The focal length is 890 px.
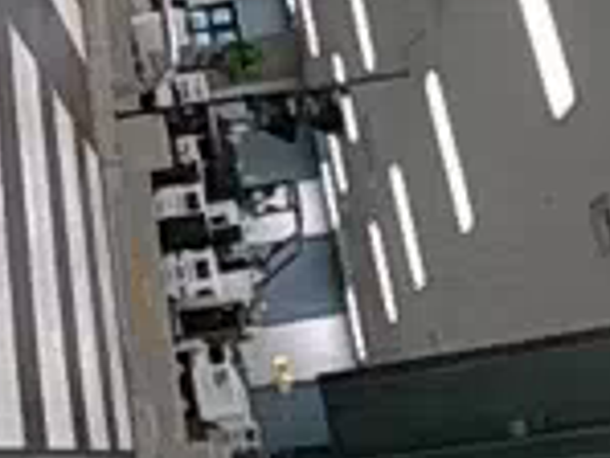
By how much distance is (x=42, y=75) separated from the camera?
5.267 m

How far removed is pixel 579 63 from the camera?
419.3cm

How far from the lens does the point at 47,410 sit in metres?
4.135

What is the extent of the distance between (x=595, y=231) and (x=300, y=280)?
3.971m

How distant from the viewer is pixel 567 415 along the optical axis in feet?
5.426

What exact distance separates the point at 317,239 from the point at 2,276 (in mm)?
4511

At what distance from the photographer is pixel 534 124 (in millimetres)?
4762

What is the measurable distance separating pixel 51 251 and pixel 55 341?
0.504 meters

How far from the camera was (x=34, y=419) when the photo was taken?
12.758 ft

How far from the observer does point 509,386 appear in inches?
66.53

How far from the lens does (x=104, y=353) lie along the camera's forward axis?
5799 millimetres

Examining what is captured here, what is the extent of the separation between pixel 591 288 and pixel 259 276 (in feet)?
13.044

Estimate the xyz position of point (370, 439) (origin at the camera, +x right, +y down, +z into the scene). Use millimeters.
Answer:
(102, 365, 1626)

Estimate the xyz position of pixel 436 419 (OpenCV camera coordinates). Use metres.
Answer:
(0.214, 0.330, 1.654)

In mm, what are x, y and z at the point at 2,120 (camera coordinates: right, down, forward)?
(-1470, -528, 4129)

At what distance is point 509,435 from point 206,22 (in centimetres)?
702.1

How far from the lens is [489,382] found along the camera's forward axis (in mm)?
1693

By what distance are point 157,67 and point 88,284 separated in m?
2.972
